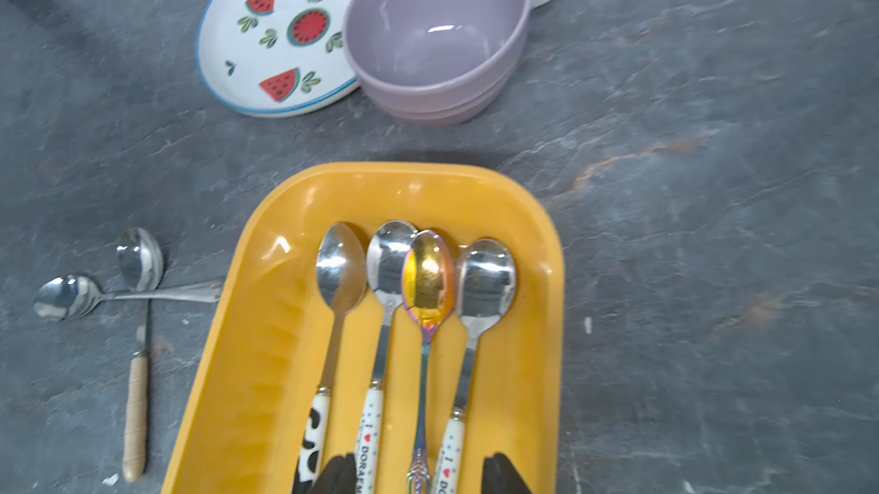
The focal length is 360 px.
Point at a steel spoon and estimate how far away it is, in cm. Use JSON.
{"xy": [340, 253], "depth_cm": 22.6}
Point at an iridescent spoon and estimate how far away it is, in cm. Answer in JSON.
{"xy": [429, 288], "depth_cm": 21.0}
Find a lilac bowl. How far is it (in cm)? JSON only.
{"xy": [436, 13], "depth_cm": 25.2}
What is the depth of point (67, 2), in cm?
44.2
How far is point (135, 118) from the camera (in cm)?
34.7
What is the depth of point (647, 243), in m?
0.21
